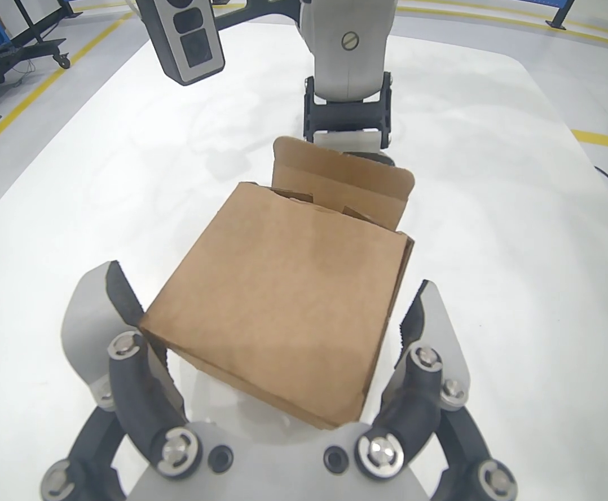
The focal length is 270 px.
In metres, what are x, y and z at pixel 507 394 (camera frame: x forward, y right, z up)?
(0.161, 0.125, -0.088)

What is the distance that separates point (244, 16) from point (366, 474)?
25.2cm

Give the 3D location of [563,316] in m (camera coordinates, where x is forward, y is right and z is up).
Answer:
(0.196, 0.189, -0.047)

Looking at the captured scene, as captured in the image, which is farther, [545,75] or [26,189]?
[545,75]

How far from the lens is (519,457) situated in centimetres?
14.2

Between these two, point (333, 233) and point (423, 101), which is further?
point (423, 101)

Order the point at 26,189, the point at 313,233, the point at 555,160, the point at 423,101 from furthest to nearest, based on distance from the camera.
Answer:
the point at 423,101, the point at 555,160, the point at 26,189, the point at 313,233

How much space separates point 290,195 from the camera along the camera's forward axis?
13.6 centimetres

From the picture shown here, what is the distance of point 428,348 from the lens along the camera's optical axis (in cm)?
8.8

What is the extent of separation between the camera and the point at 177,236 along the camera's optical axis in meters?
0.21

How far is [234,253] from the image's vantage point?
10.8 cm

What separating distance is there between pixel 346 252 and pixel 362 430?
0.07 meters

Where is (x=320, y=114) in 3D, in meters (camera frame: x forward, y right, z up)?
(0.164, 0.010, 0.080)

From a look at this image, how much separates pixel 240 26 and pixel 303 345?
0.55 m

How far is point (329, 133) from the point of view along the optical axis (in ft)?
0.55

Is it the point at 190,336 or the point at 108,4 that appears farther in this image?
the point at 108,4

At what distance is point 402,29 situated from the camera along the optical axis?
2124mm

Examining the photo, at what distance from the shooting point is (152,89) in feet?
1.08

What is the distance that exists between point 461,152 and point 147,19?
295 millimetres

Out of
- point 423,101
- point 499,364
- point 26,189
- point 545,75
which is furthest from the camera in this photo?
point 545,75

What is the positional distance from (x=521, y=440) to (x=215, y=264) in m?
0.20

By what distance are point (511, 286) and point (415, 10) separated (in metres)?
3.11

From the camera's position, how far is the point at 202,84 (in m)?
0.34
